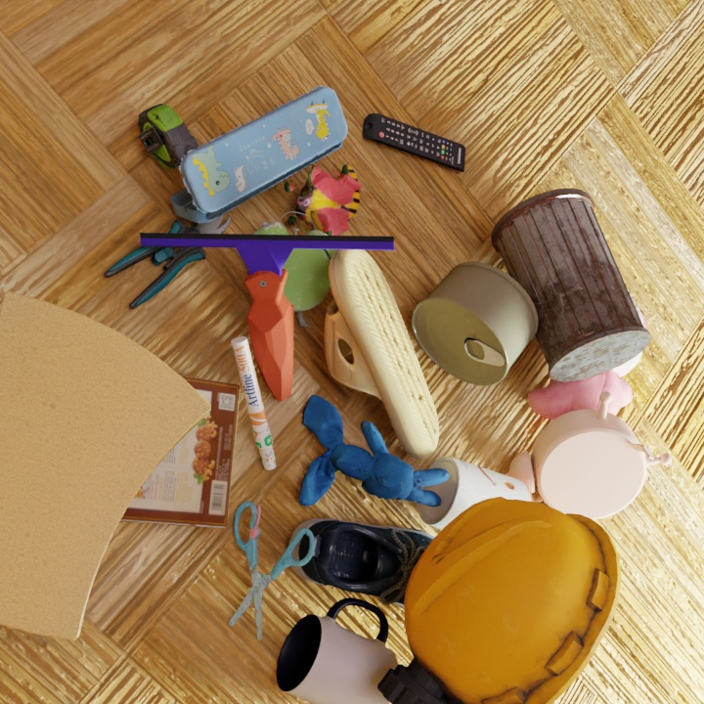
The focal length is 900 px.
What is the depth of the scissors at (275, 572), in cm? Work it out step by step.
Edges: (259, 506), (259, 640)
Actual span parallel to the image plane ≈ 13.2 cm
Span in the image = 640 - 506 = 134 px
Depth = focal length × actual span / span in the image = 900 × 13.2 / 134 = 88.7 cm
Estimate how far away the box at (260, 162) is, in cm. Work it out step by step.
Edges: (172, 202), (344, 118)
Actual span parallel to the image plane ≈ 20.0 cm
Span in the image = √((344 - 172)² + (202 - 118)²) = 191 px
Depth = focal length × actual span / span in the image = 900 × 20.0 / 191 = 94.2 cm
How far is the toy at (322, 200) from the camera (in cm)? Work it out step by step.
Edges: (286, 223), (353, 169)
Actual span parallel to the image plane ≈ 9.5 cm
Span in the image = √((353 - 286)² + (223 - 169)²) = 86 px
Depth = focal length × actual span / span in the image = 900 × 9.5 / 86 = 99.4 cm
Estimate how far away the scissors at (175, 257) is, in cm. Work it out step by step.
Edges: (131, 301), (226, 228)
Actual span parallel to the image plane ≈ 12.2 cm
Span in the image = √((226 - 131)² + (301 - 228)²) = 120 px
Depth = focal length × actual span / span in the image = 900 × 12.2 / 120 = 91.5 cm
